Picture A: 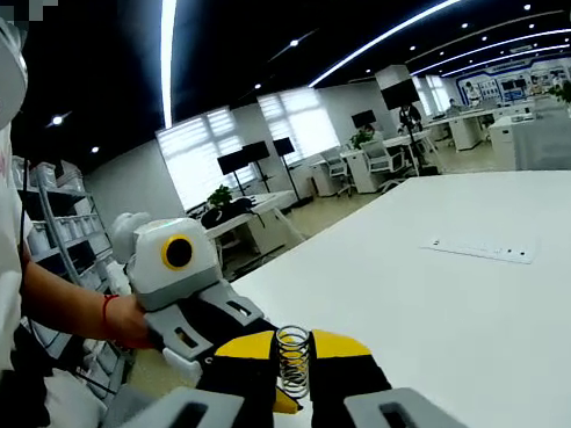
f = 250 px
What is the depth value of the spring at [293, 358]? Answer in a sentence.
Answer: The camera is 10 centimetres from the spring at [293, 358].
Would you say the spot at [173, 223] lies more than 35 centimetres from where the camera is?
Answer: no
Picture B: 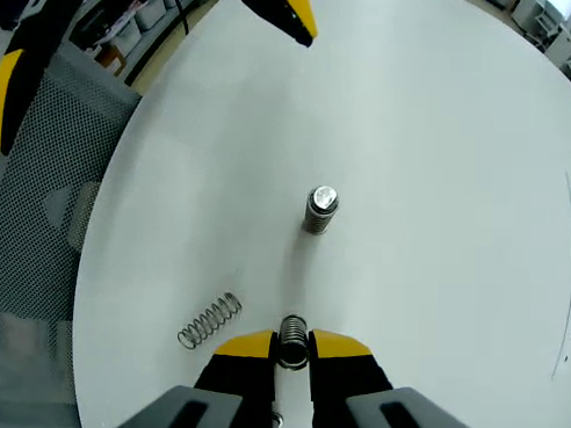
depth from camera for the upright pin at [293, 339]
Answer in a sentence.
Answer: The upright pin at [293, 339] sits about 10 centimetres away.
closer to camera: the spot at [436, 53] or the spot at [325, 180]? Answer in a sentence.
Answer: The nearer one is the spot at [325, 180].
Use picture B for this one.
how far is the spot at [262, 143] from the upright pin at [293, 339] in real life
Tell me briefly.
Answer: roughly 15 centimetres
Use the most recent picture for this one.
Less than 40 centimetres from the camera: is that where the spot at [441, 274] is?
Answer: yes
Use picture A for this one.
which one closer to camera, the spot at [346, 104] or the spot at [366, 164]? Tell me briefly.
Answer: Going with the spot at [366, 164].
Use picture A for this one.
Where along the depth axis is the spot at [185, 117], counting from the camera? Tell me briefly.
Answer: Around 453 centimetres.
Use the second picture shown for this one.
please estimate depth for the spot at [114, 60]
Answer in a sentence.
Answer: It's 99 centimetres away.
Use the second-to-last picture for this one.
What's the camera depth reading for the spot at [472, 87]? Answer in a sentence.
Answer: It's about 482 centimetres away.
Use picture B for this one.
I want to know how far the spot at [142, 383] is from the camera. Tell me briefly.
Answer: Looks like 15 centimetres.
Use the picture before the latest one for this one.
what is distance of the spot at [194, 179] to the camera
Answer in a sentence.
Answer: Its depth is about 449 centimetres.
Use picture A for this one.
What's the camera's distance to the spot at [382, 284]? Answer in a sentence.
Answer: The spot at [382, 284] sits about 49 centimetres away.
